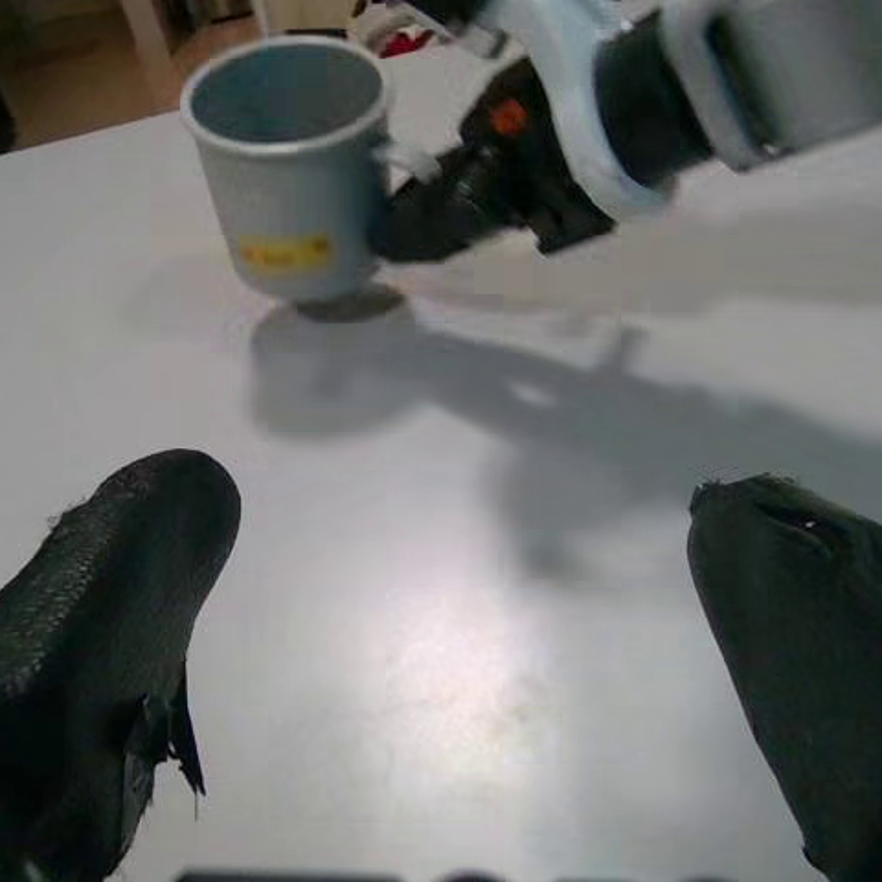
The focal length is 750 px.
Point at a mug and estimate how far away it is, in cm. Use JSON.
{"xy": [285, 168], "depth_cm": 27.6}
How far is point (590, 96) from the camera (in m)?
0.21
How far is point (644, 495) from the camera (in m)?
0.25
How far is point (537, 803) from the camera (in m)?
0.20
